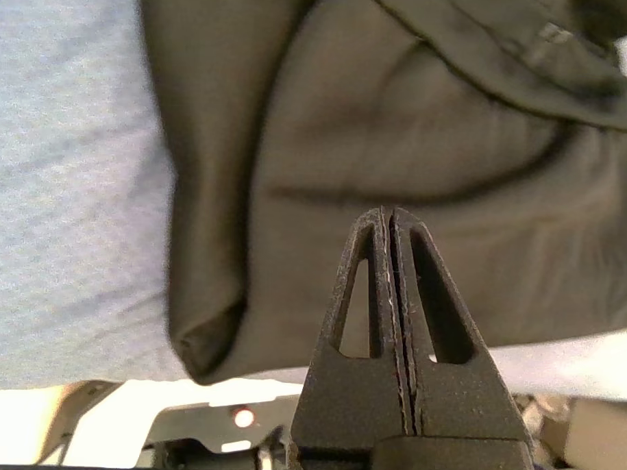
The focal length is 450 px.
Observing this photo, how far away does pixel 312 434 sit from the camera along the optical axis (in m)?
0.072

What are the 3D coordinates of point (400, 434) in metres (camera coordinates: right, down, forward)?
(0.014, 0.032, 0.071)

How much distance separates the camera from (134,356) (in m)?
0.304

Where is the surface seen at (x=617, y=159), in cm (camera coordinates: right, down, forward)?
(32.0, -7.9, 44.3)

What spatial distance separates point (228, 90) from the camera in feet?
0.812

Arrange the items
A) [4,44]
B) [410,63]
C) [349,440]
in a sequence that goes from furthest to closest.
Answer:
[410,63] > [4,44] > [349,440]

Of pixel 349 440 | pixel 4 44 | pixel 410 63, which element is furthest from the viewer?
pixel 410 63

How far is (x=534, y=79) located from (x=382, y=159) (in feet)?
0.590

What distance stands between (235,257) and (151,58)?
113 mm

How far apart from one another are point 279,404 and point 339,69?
22.98 inches

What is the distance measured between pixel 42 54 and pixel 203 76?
3.14 inches

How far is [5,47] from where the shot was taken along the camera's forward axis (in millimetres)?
230

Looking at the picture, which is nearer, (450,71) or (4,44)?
(4,44)

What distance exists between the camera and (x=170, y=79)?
0.236 meters

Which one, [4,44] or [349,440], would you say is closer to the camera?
[349,440]

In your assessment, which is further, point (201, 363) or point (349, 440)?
point (201, 363)

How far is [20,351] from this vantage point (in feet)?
0.899

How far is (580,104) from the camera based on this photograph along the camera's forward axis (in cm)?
38.6

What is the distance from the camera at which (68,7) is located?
9.41 inches

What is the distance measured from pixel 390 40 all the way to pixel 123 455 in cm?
60.9

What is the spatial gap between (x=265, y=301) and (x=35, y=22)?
184 millimetres

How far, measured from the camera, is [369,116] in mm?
297

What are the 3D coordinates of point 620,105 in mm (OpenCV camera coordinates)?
(298, -126, 408)
